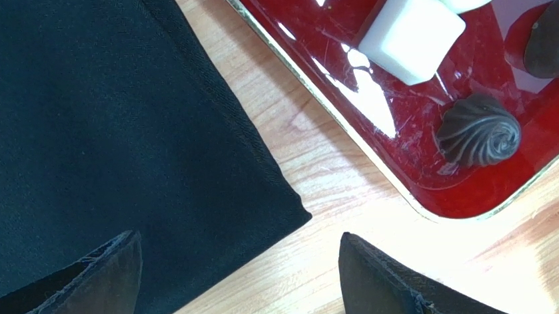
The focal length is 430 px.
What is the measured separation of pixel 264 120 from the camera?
17.0 centimetres

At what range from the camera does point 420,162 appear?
18.7 cm

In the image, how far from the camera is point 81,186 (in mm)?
152

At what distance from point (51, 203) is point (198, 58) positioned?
0.248 feet

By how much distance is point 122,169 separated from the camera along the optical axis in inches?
6.05

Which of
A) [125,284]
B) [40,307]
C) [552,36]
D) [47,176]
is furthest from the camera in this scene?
[552,36]

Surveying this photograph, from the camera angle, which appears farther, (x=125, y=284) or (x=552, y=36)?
(x=552, y=36)

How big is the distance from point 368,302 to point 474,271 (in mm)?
122

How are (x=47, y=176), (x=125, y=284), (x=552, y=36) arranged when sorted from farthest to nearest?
1. (x=552, y=36)
2. (x=47, y=176)
3. (x=125, y=284)

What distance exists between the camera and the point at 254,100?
6.57 inches

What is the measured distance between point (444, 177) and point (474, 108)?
3.2 centimetres

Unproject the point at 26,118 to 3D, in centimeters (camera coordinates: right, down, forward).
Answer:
(-8.8, -1.3, 14.3)

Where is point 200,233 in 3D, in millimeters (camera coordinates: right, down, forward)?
(-31, 30, 164)

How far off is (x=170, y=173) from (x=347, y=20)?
0.281 feet

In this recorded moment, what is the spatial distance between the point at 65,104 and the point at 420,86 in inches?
5.24

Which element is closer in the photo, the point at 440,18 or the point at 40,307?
the point at 40,307

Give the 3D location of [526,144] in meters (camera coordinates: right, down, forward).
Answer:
(0.101, -0.005, 0.188)

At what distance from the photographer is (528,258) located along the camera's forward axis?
0.216 metres

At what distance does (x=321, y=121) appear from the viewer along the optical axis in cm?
17.5

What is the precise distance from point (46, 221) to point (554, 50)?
0.199m

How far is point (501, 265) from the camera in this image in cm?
21.4

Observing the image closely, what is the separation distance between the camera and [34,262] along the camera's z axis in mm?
155

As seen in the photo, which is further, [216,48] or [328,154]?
[328,154]
